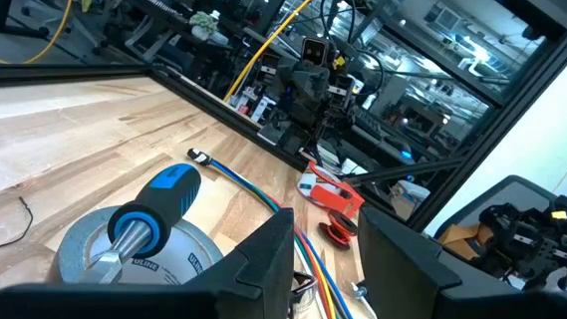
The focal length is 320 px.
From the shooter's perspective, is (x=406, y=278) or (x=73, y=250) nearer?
(x=406, y=278)

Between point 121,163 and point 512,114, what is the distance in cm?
76.2

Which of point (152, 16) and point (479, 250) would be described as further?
point (152, 16)

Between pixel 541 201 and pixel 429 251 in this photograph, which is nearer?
pixel 429 251

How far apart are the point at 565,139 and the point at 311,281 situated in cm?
254.7

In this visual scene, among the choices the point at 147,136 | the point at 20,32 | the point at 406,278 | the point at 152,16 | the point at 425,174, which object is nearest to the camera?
the point at 406,278

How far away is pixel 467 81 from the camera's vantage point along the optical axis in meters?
3.692

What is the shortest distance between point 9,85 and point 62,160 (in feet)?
0.505

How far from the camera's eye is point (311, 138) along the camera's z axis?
0.750m

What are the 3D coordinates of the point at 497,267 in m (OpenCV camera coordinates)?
(0.540, 0.273, 0.792)

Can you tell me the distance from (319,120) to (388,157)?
1.600 ft

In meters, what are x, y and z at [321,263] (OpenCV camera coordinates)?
(0.053, 0.147, 0.451)

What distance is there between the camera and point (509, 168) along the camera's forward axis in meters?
2.034

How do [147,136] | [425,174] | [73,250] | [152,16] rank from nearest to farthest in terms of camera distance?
[73,250] → [147,136] → [425,174] → [152,16]

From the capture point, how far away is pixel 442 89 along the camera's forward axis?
3732 mm

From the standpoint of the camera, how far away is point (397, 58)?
3.836 meters

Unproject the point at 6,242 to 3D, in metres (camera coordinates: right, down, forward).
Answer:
(-0.207, 0.062, 0.241)

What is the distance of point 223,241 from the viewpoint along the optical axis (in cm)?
38.6

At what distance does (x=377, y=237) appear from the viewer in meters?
0.083

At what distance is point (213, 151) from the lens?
1.959 ft

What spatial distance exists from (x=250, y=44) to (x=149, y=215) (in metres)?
1.107

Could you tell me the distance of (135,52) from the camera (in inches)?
109.60

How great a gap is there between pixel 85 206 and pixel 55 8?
12.025ft
